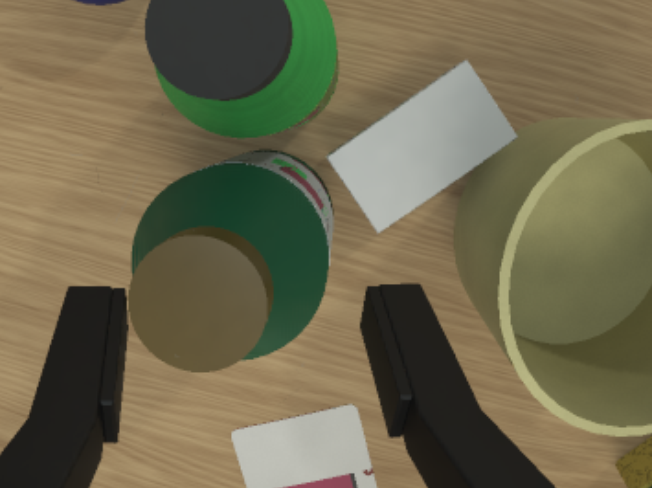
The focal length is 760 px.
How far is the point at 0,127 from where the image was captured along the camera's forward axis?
0.29 m

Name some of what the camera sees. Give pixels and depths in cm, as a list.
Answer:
- bottle [219,274]: 15.6 cm
- mug [623,268]: 29.1 cm
- block [421,145]: 26.9 cm

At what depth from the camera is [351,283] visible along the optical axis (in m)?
0.30

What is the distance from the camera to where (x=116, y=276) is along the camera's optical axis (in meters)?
0.30

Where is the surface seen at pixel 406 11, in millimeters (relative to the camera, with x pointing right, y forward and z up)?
(33, 281, 88)

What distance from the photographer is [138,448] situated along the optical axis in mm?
313

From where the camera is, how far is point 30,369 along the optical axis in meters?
0.31

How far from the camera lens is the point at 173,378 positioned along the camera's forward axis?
0.31m

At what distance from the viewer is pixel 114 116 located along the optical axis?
290mm

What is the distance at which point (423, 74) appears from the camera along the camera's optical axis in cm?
28.4

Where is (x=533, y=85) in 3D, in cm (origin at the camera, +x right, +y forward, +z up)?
(8.2, 28.4, 6.0)
